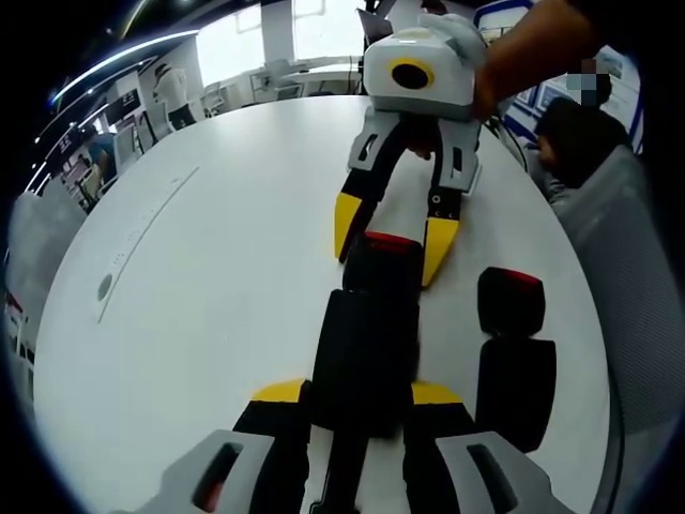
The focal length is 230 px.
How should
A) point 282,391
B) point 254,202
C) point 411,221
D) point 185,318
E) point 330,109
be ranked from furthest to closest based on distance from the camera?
1. point 330,109
2. point 254,202
3. point 411,221
4. point 185,318
5. point 282,391

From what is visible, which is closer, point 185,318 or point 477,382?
point 477,382

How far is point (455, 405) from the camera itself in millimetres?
76

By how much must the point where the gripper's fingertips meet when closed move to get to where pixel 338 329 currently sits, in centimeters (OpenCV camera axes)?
(-1.1, -3.0, -0.1)

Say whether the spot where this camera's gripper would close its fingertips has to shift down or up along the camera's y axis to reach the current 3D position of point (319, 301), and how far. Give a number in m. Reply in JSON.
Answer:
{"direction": "up", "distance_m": 0.039}

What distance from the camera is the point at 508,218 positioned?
0.670ft

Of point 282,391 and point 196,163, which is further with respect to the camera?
point 196,163

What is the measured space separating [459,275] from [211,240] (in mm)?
229

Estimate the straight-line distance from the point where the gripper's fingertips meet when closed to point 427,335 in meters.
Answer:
0.055

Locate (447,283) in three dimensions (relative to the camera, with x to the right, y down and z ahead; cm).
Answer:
(7.3, 0.7, 16.1)

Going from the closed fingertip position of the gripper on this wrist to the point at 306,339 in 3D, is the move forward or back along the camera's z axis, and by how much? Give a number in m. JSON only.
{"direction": "forward", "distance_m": 0.025}

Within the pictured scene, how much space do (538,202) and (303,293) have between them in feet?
1.075

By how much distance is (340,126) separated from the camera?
33.7 cm

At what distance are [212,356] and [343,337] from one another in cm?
10.1

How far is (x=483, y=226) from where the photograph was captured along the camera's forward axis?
0.642 feet

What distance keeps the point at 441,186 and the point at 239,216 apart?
0.191m

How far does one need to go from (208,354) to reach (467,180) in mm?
219

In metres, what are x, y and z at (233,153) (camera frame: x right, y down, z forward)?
(-0.200, -0.203, 0.305)

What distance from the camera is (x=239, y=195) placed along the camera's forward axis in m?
0.230

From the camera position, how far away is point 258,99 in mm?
2820

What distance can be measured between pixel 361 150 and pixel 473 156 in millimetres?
85

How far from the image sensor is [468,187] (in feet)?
0.427

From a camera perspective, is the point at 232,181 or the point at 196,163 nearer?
the point at 232,181

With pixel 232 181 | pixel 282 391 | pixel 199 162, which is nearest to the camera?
pixel 282 391

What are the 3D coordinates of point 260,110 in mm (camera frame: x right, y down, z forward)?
(-255, -453, 471)

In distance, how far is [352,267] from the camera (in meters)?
0.142

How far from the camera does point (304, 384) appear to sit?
0.101 metres
